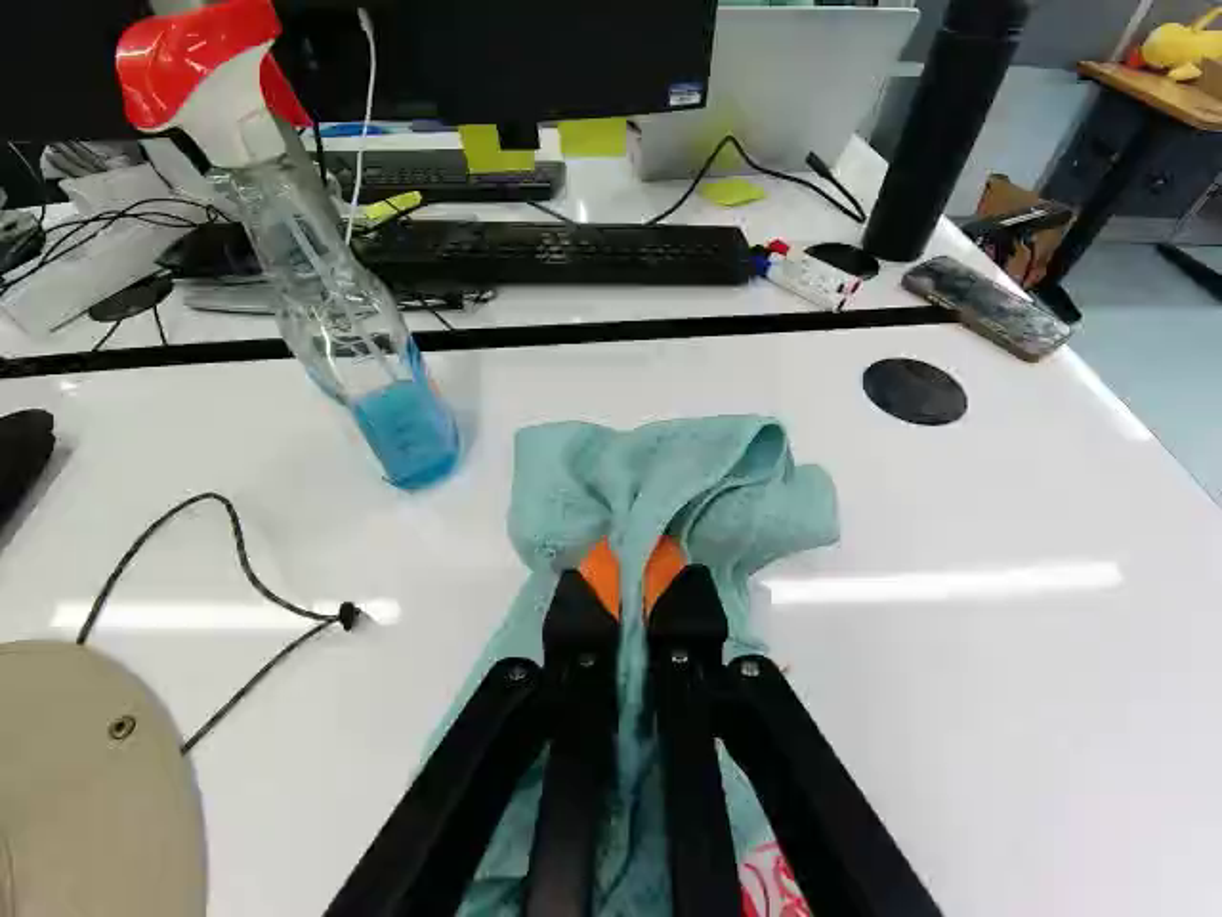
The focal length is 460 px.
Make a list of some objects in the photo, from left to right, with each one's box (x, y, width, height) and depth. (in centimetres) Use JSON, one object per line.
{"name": "spray bottle", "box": [116, 0, 344, 489], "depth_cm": 17.7}
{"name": "black keyboard", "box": [325, 149, 240, 54], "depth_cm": 67.1}
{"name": "black keyboard", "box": [355, 220, 397, 70], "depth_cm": 49.6}
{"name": "yellow sticky note", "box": [361, 191, 61, 31], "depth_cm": 60.6}
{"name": "yellow sticky note", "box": [458, 124, 77, 50], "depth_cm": 49.9}
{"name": "yellow sticky note", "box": [558, 118, 68, 41], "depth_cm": 51.5}
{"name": "silver laptop", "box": [630, 8, 290, 172], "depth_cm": 57.4}
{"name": "yellow sticky note", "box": [699, 178, 67, 28], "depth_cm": 66.4}
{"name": "black bottle", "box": [863, 0, 166, 262], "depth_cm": 39.1}
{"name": "smartphone", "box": [901, 256, 172, 107], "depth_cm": 46.2}
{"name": "cardboard box", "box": [976, 174, 95, 114], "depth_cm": 178.4}

